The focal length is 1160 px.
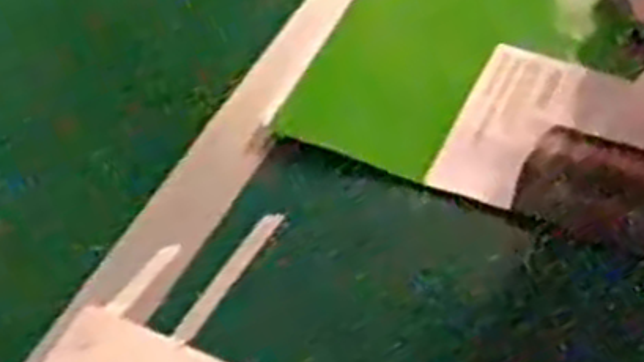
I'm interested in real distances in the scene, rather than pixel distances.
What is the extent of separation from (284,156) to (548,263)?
0.16 m

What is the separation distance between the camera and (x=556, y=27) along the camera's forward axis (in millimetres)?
735

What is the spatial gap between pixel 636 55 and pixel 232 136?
0.836 ft

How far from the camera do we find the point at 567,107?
2.198ft

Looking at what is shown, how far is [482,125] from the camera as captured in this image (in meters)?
0.66

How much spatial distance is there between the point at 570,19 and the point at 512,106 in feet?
0.30

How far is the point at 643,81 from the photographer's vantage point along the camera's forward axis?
0.64m

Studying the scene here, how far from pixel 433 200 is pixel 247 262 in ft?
0.35

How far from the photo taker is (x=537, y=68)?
68.5 centimetres

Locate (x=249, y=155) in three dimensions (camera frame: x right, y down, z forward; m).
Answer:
(-0.041, -0.014, 0.662)

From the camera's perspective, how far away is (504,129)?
666 mm

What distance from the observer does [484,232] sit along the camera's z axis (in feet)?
2.04

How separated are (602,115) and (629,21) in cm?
8.2

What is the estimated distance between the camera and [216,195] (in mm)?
656

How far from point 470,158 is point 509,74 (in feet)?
0.20

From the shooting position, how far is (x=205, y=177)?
66.5 centimetres

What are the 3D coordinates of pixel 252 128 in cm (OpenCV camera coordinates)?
(-3.9, -3.0, 66.8)

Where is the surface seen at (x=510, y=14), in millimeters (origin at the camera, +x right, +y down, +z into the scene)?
(124, -108, 756)
